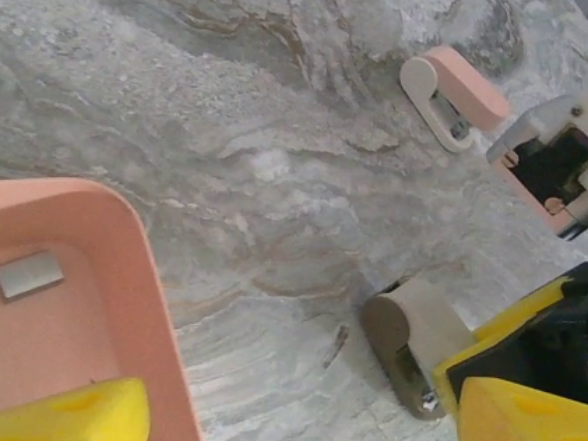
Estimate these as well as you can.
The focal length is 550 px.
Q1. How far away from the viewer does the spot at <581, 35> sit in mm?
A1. ~521 millimetres

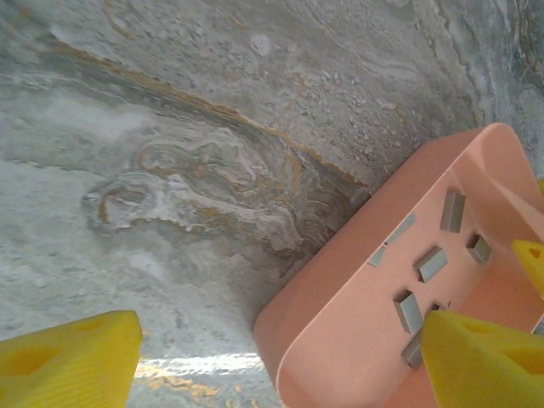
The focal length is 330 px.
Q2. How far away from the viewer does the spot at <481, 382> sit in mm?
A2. ~67 millimetres

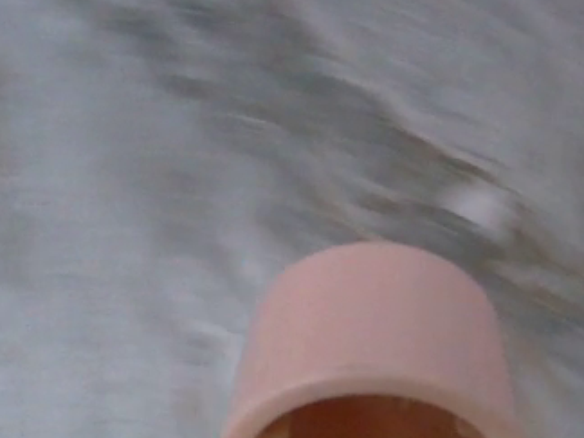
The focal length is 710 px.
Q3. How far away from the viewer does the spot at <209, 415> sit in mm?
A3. ~214 millimetres

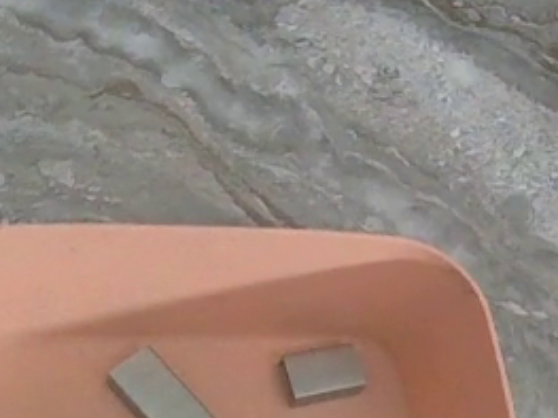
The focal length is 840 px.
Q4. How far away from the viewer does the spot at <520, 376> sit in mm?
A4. ~230 millimetres

